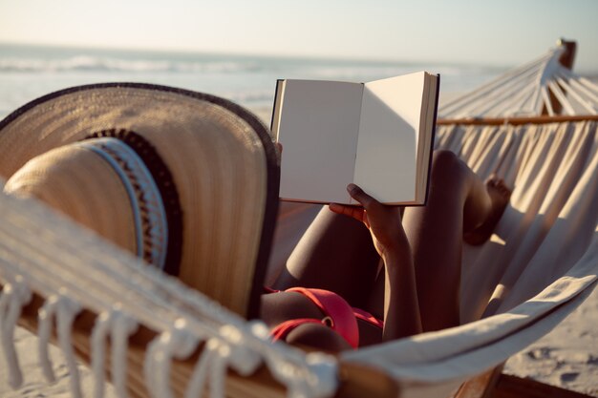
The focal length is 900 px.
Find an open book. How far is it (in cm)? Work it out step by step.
Location: (355, 138)
Endpoints: (277, 140), (434, 129)
Size in the image = √((434 − 277)² + (140 − 129)²) = 157 px
True size ≈ 26.3 cm
Depth = focal length × true size / size in the image = 900 × 26.3 / 157 = 150.8 cm
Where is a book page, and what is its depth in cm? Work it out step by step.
Location: (390, 137)
Endpoints: (383, 201), (395, 77)
Size in the image = √((395 − 383)² + (201 − 77)²) = 125 px
True size ≈ 19.8 cm
Depth = focal length × true size / size in the image = 900 × 19.8 / 125 = 142.6 cm
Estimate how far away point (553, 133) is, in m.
2.098
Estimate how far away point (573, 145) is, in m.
2.008
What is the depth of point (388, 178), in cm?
140.2
